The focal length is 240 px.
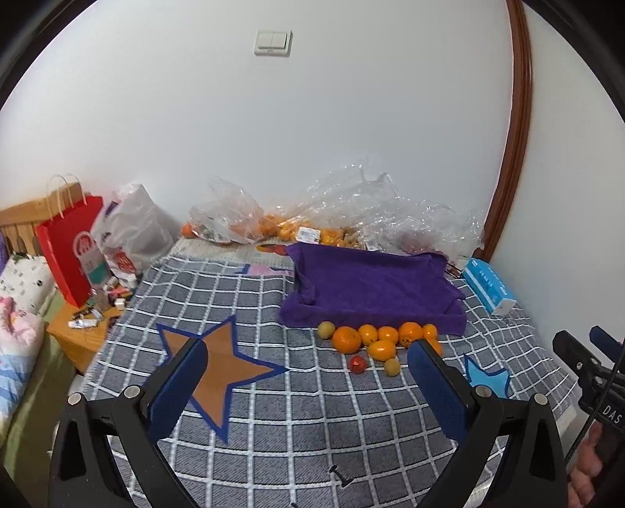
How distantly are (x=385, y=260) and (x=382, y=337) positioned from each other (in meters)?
0.236

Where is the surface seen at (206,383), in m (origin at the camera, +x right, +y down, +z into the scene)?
(-0.123, 0.136, 0.250)

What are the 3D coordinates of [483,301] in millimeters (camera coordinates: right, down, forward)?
(420, 71, 463)

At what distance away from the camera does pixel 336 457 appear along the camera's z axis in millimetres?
199

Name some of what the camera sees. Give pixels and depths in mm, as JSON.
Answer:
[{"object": "brown star", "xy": [222, 363], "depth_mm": 281}, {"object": "purple-towel tray", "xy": [371, 285], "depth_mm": 475}]

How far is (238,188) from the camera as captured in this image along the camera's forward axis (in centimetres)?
42.5

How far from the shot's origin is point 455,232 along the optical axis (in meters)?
0.613

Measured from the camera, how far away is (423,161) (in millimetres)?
569

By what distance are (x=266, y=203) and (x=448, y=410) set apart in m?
0.619

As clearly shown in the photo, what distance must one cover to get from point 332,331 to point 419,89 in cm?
64.1

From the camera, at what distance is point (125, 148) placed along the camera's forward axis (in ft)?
1.564

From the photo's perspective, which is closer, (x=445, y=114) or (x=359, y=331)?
(x=359, y=331)

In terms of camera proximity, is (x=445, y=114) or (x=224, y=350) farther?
(x=445, y=114)

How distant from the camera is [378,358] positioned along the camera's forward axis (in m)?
0.318

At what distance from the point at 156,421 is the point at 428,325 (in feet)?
1.296

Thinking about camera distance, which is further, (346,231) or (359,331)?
(346,231)

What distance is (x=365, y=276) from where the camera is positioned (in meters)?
0.499

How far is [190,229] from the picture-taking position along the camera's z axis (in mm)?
515
